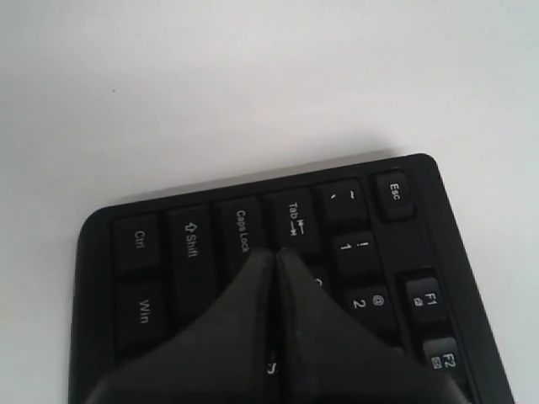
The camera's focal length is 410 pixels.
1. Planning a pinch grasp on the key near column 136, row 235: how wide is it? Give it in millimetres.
16
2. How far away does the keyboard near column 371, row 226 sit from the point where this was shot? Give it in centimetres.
15.0
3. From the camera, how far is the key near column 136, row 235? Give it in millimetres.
151
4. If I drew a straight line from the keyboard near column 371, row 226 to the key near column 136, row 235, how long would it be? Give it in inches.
3.4
